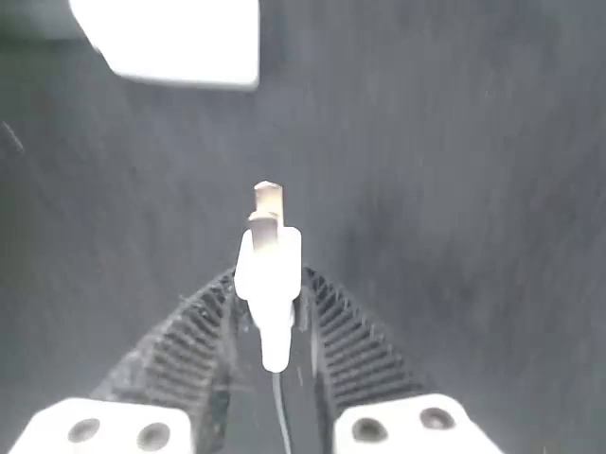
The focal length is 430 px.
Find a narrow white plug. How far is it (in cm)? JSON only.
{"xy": [268, 269], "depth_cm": 11.4}
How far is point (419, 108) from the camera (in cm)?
16.6
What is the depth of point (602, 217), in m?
0.180
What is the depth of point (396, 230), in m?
0.173
